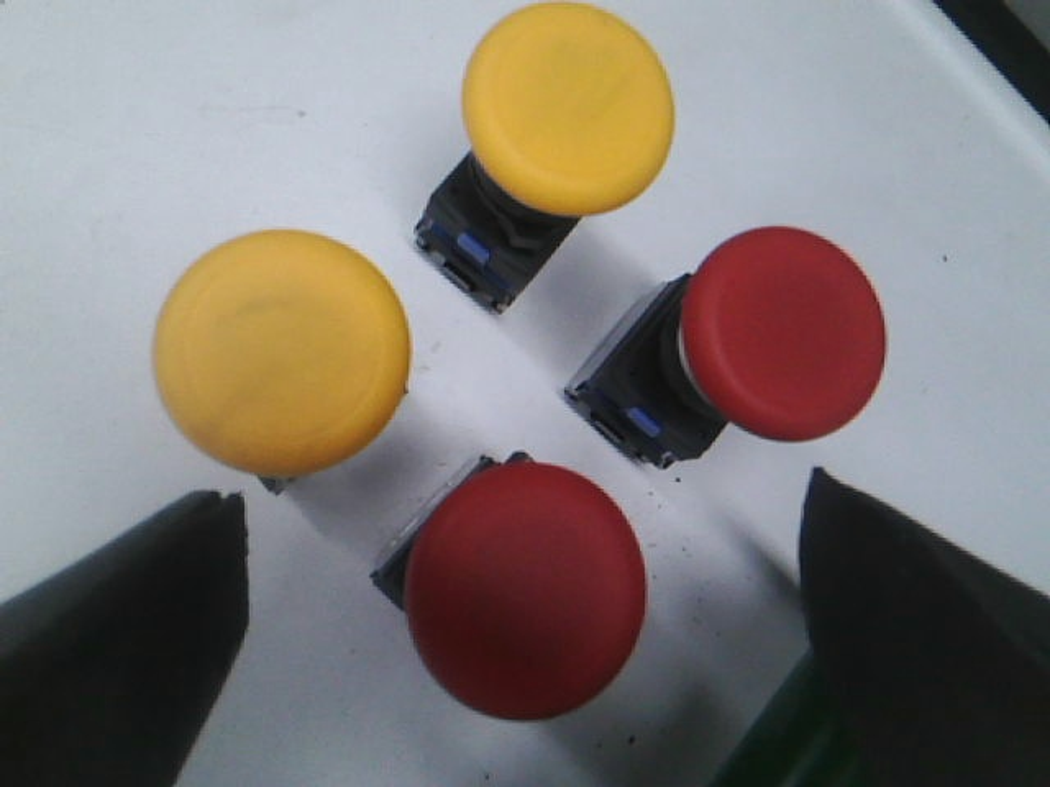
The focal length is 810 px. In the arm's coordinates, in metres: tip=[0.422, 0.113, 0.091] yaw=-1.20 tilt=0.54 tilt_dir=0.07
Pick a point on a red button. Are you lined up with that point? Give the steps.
Red button: pixel (527, 573)
Where the gripper would land: (512, 583)
Error right in the image ≈ 0.003 m
Error up in the image ≈ 0.001 m
Image right, in the arm's axes = (cos(yaw), sin(yaw)) = (cos(-1.20), sin(-1.20)) = (0.362, -0.932)
Image up, in the arm's axes = (-sin(yaw), cos(yaw)) = (0.932, 0.362)
Move = error right × image right + error up × image up = 0.003 × (0.362, -0.932) + 0.001 × (0.932, 0.362) = (0.002, -0.002) m
Goal = tip + move = (0.422, 0.113) + (0.002, -0.002) = (0.424, 0.111) m
Distance to move = √(0.002² + (-0.002)²) = 0.003 m
Lined up (within 0.02 m)? 0.003 < 0.02, so yes
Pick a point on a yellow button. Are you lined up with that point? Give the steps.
Yellow button: pixel (283, 345)
Where the gripper would land: (512, 583)
Error right in the image ≈ -0.037 m
Error up in the image ≈ 0.035 m
Image right, in the arm's axes = (cos(yaw), sin(yaw)) = (cos(-1.20), sin(-1.20)) = (0.362, -0.932)
Image up, in the arm's axes = (-sin(yaw), cos(yaw)) = (0.932, 0.362)
Move = error right × image right + error up × image up = -0.037 × (0.362, -0.932) + 0.035 × (0.932, 0.362) = (0.019, 0.047) m
Goal = tip + move = (0.422, 0.113) + (0.019, 0.047) = (0.441, 0.160) m
Distance to move = √(0.019² + 0.047²) = 0.051 m
Lined up (within 0.02 m)? 0.051 ≥ 0.02, so no
